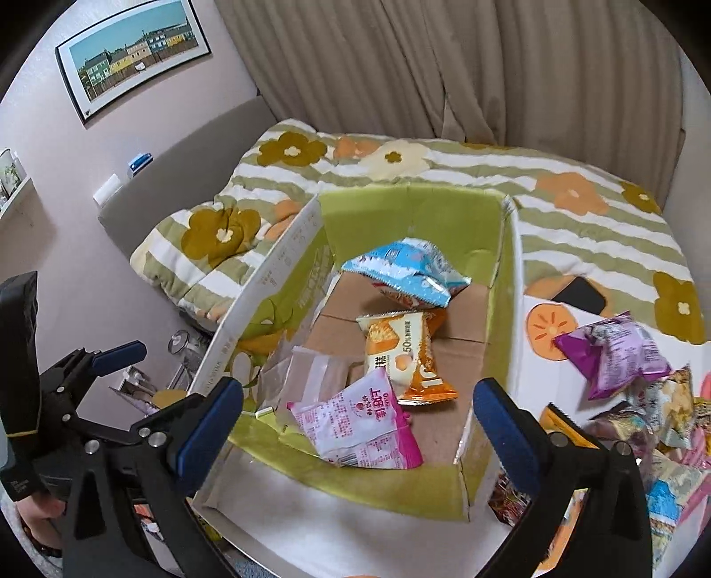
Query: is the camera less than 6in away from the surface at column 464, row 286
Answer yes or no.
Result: No
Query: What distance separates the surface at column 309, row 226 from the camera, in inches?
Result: That's 13.4in.
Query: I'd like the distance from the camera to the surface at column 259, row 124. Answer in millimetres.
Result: The camera is 1217mm from the surface at column 259, row 124.
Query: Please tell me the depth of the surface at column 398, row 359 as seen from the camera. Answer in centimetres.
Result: The surface at column 398, row 359 sits about 24.9cm away.
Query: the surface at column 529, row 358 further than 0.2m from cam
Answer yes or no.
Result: Yes
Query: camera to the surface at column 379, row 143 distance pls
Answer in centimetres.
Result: Roughly 111.6cm from the viewpoint.
